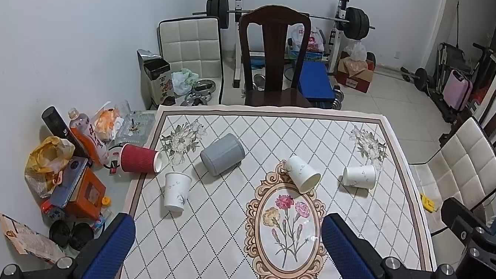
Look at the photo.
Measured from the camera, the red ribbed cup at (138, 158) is 61.5 cm away.
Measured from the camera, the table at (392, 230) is 48.6 cm away.
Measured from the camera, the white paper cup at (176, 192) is 55.2 cm away.
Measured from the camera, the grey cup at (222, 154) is 60.3 cm away.
